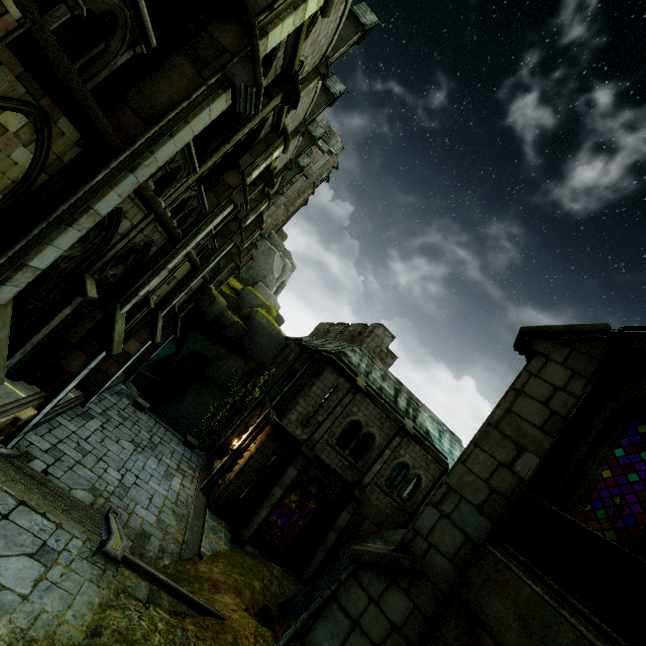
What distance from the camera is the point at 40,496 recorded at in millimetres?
7934

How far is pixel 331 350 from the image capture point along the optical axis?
18.7 m

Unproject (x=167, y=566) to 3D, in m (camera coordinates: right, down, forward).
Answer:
(-5.40, 8.44, 11.19)

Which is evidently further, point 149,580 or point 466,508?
point 149,580

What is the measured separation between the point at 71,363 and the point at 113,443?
664cm

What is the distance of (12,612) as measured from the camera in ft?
17.2

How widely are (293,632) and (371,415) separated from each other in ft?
44.6

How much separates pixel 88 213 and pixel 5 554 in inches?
248

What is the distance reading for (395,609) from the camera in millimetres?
4082

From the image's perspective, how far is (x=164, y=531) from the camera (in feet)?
41.4

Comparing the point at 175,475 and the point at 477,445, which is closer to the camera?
the point at 477,445

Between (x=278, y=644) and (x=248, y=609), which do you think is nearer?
(x=278, y=644)

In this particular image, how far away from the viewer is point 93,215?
5492mm

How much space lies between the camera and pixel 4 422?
839cm

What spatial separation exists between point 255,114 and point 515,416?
23.8 feet

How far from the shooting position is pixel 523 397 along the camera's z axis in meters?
4.79

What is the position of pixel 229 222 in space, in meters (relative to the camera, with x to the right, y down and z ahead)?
(-4.98, -5.36, 17.23)

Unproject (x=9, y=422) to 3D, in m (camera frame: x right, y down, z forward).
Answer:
(-8.45, 2.68, 8.71)

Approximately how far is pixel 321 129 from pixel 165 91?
29.7m

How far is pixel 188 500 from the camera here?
15641 millimetres

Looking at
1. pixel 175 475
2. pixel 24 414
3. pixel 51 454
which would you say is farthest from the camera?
pixel 175 475

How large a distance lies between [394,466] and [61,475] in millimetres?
14821

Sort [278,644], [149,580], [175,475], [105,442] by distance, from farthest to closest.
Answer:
[175,475], [105,442], [149,580], [278,644]
